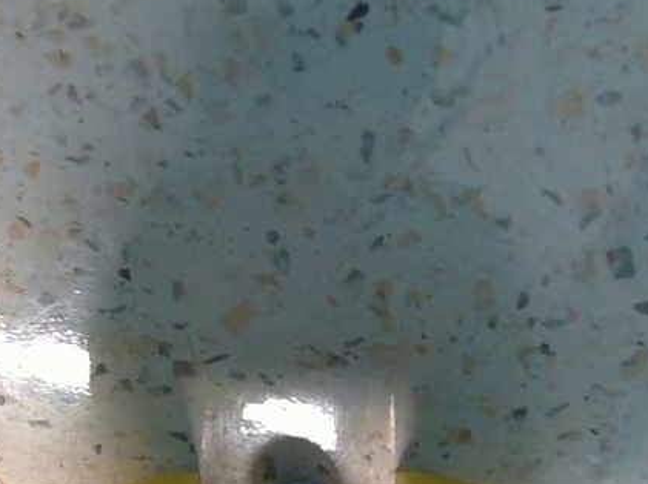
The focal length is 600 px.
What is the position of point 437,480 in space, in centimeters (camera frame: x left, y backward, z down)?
(-1.6, -8.3, 3.3)

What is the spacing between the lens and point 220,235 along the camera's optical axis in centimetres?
7.5

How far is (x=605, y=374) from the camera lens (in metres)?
0.084

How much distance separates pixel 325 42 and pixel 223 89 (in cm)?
1.2

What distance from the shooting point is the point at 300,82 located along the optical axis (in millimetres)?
69

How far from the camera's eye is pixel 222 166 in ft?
0.236

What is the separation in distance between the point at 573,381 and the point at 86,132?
0.235 feet

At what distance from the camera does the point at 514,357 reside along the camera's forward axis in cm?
8.2

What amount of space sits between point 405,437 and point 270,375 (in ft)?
0.073

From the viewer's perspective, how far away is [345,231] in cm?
7.5

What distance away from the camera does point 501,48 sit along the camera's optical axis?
0.068 meters

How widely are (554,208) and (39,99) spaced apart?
6.2cm

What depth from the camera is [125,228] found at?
7.4cm

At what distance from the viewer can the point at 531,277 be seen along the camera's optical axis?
7.8 cm

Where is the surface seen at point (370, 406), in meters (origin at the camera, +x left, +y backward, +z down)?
(-0.006, -0.085, 0.023)

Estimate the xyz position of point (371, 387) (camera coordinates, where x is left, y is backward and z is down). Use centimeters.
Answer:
(-0.7, -8.4, 2.0)

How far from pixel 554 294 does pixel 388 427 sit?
0.097 ft

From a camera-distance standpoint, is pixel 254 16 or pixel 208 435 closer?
pixel 254 16
